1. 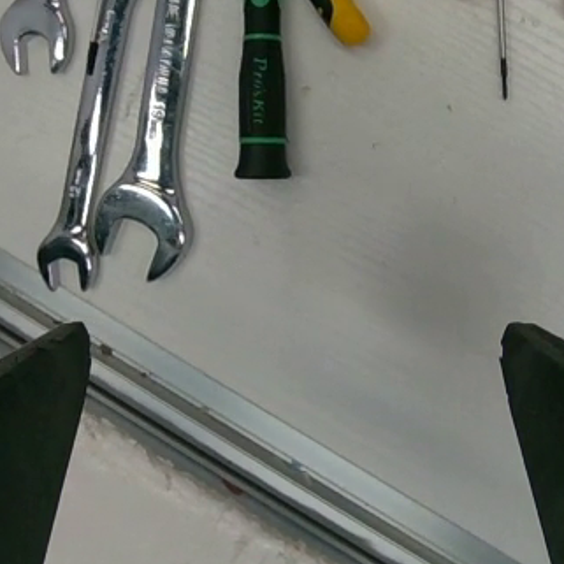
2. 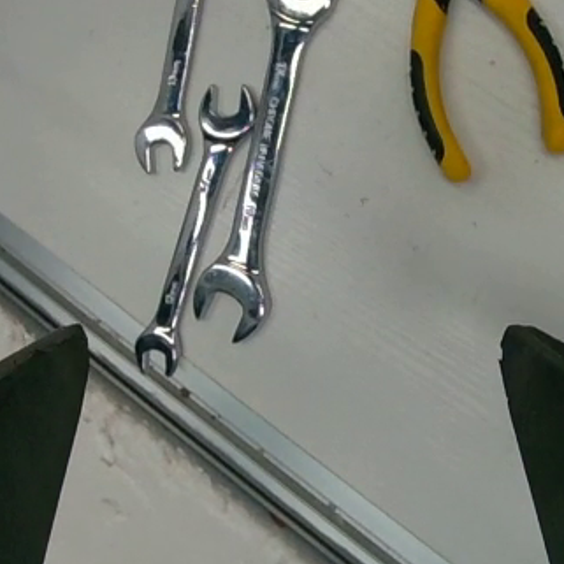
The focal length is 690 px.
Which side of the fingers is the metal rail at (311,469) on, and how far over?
Right: 0.008 meters.
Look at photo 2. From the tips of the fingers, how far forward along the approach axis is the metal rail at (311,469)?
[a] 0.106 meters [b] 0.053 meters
b
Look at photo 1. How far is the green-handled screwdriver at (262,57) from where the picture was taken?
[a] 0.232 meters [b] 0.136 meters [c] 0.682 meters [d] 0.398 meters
a
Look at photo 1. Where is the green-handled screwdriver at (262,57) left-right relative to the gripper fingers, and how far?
Left: 0.010 meters.
